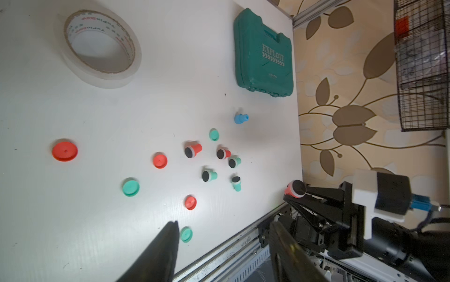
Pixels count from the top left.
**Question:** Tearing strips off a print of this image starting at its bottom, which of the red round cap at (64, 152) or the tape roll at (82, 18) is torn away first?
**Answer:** the red round cap

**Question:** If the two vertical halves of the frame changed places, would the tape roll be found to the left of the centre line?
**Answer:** no

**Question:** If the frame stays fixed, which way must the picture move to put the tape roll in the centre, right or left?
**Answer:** right

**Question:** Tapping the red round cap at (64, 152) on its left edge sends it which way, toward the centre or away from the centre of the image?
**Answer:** toward the centre

